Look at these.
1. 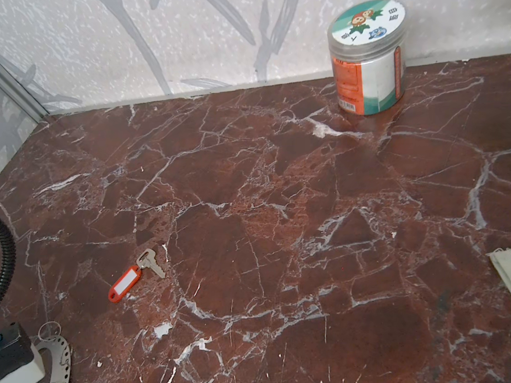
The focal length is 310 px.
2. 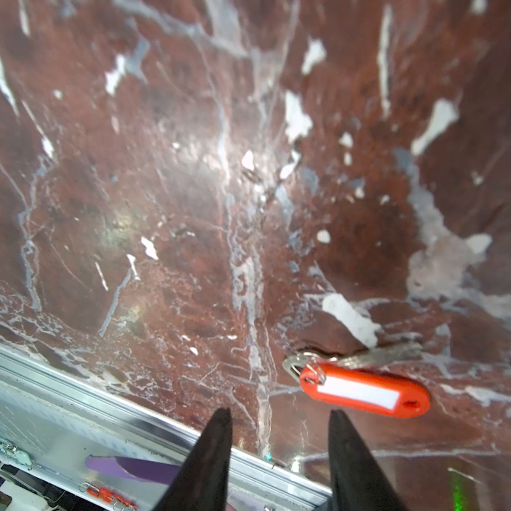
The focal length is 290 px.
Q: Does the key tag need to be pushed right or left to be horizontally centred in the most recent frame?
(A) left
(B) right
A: A
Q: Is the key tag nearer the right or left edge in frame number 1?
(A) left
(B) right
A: A
